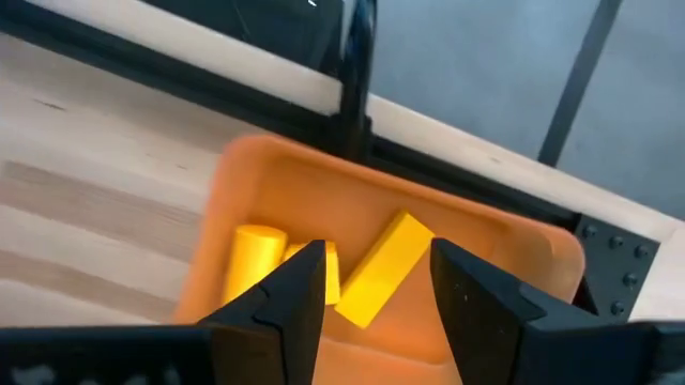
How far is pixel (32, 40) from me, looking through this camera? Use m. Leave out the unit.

0.197

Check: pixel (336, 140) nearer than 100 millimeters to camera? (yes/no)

No

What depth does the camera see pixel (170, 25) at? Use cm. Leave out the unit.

20.9

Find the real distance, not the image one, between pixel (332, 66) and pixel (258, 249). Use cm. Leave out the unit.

12.2

